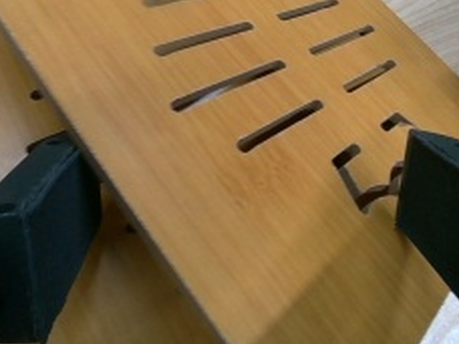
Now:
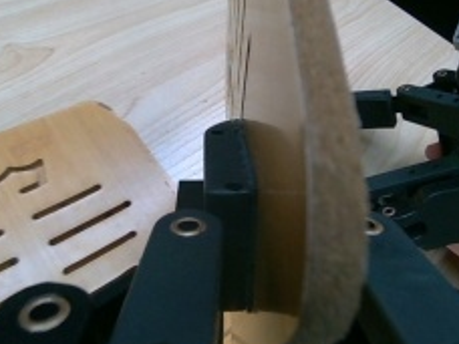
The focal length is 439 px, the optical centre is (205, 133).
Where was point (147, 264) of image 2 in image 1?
on the gripper
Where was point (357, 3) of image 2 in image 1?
out of view
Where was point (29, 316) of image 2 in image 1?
on the gripper
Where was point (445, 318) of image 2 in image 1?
on the gripper
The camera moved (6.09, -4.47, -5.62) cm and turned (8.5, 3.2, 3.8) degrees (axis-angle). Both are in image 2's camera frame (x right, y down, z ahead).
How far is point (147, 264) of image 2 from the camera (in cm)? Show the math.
In image 1: it moves with the camera, so can't triangulate
Estimated depth ≈ 6.6 cm
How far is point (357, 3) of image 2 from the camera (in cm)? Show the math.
In image 1: out of view, so can't triangulate
Estimated depth ≈ 38.7 cm
